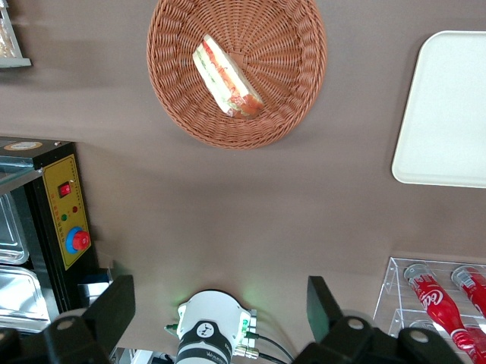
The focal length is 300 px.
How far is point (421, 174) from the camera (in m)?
0.569
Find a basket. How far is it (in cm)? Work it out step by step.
Pixel: (287, 76)
Edges: (149, 74), (323, 74)
Span in the image = 323 - 149 = 174 px
Actual span ≈ 28.7 cm
Distance = focal length · actual span / span in the image = 300 · 28.7 / 174 = 49.5 cm
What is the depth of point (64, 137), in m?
0.614
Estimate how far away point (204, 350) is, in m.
0.589
